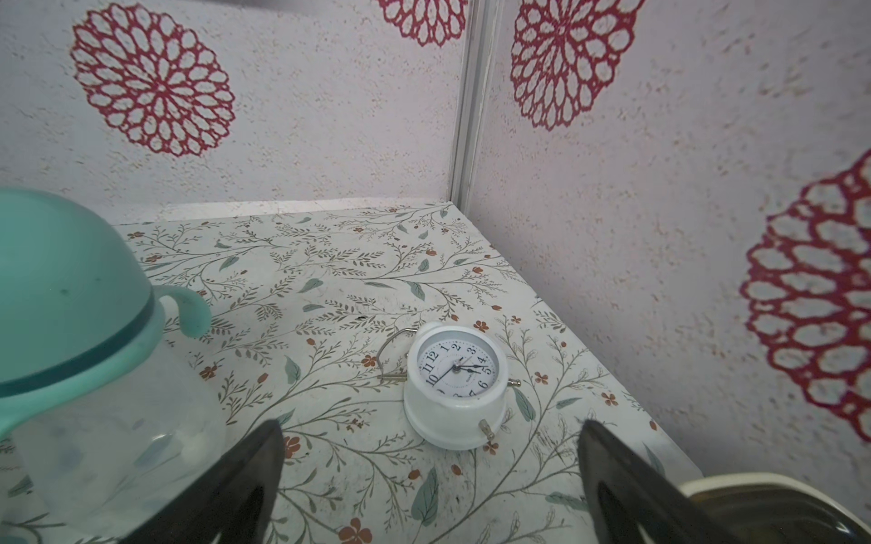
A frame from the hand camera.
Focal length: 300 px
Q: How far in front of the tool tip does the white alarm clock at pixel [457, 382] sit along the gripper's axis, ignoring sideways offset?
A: Ignoring sideways offset, the white alarm clock at pixel [457, 382] is ahead of the fingertips along the gripper's pointing direction by 11.5 centimetres.
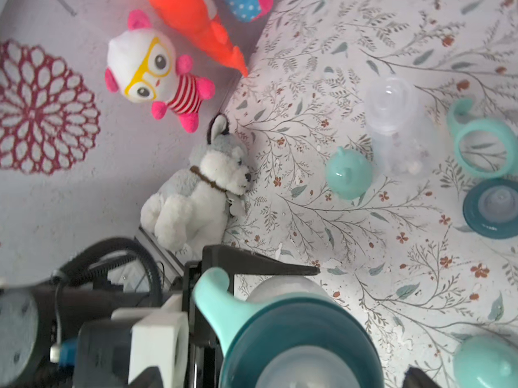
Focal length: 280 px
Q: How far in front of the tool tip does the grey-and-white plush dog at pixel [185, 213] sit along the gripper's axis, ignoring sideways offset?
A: Ignoring sideways offset, the grey-and-white plush dog at pixel [185, 213] is ahead of the fingertips along the gripper's pointing direction by 37.3 centimetres.
